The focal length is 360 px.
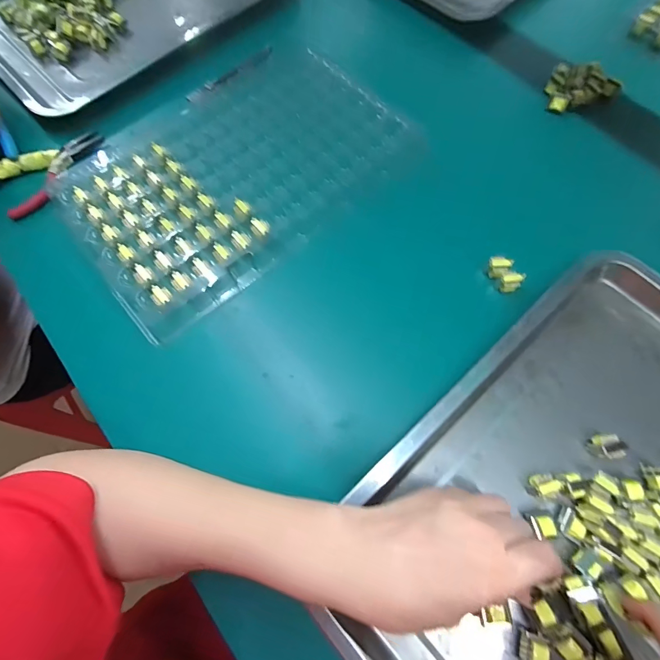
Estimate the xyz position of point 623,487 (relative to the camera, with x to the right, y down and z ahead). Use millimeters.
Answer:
(220, 118, 266)

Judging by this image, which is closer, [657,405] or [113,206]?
[657,405]

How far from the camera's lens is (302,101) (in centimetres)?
40.8

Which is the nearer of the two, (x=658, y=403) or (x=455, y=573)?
(x=455, y=573)

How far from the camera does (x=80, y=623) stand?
0.176 meters

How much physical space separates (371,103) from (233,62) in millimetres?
191

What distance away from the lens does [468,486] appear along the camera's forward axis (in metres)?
0.283

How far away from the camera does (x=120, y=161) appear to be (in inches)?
15.01

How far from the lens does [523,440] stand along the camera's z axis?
0.293m

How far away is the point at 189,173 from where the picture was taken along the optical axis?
0.374 meters

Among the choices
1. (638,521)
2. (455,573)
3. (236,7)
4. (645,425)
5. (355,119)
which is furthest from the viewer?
(236,7)

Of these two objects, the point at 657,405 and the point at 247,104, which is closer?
the point at 657,405

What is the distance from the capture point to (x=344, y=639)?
0.234 m

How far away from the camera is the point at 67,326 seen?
1.067 feet

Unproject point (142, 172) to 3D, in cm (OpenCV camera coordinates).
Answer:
(-19.8, -16.6, 37.5)

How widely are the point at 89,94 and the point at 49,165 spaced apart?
124 mm

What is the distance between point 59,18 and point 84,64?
0.060 m

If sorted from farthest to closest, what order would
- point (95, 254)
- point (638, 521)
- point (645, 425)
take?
point (95, 254) → point (645, 425) → point (638, 521)

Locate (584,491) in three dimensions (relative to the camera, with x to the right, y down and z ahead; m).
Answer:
(0.188, 0.119, 0.262)

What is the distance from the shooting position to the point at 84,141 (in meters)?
0.397

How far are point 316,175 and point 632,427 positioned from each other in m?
0.377

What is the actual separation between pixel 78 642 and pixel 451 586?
186 mm

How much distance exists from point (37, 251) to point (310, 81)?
1.141ft
